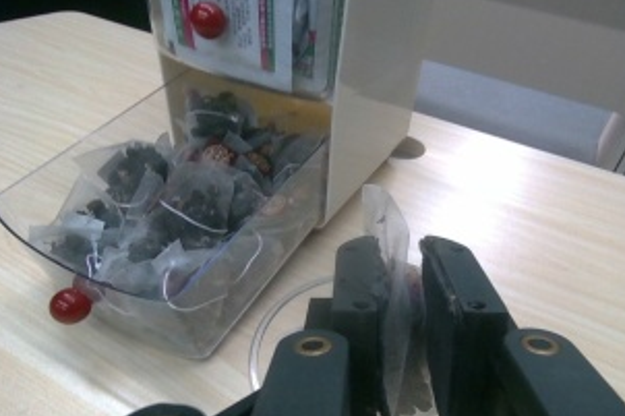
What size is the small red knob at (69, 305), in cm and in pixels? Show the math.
Actual size ≈ 1.6 cm
Opposite edges: (56, 292), (81, 317)
Apparent size = √((81 − 56)² + (317 − 292)²) = 35 px
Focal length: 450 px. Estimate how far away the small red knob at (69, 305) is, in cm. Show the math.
Depth = focal length × actual size / apparent size = 450 × 1.6 / 35 = 20.6 cm
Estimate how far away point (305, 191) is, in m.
0.255
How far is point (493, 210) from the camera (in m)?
0.367
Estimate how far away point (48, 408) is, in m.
0.207
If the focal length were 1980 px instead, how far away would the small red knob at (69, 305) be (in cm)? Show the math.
Depth = focal length × actual size / apparent size = 1980 × 1.6 / 35 = 90.5 cm
